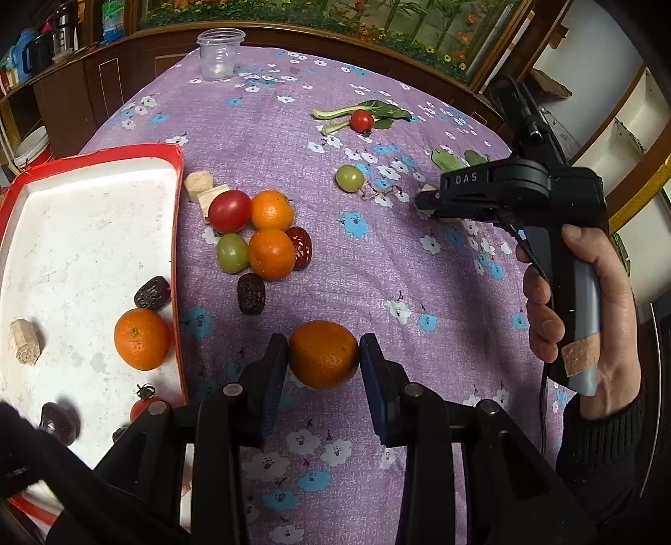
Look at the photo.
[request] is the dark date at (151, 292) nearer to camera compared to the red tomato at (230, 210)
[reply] Yep.
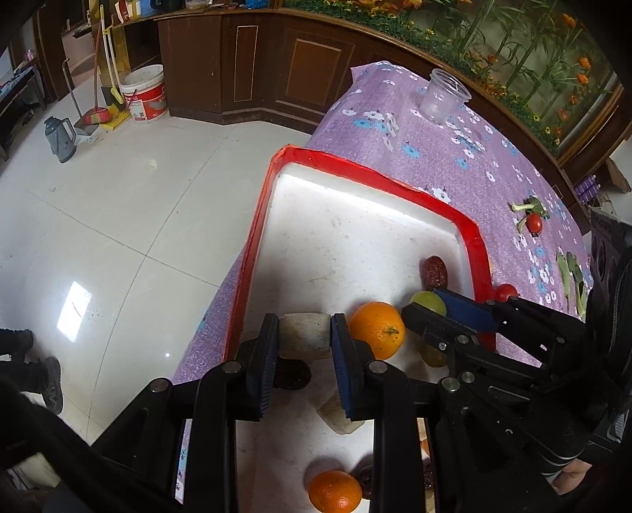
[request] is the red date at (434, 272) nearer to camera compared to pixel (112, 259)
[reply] Yep.
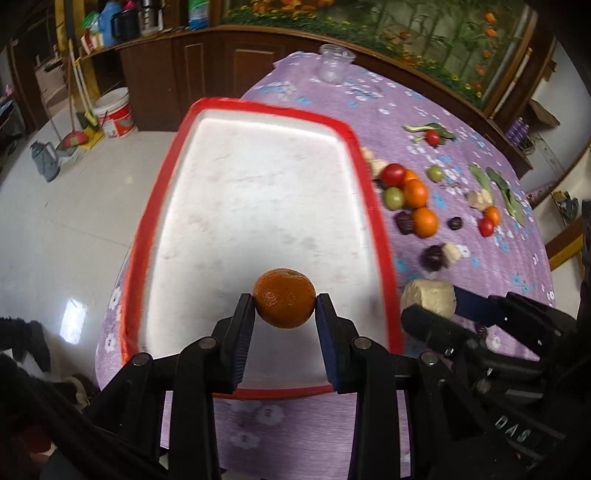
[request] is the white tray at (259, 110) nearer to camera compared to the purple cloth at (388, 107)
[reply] Yep.
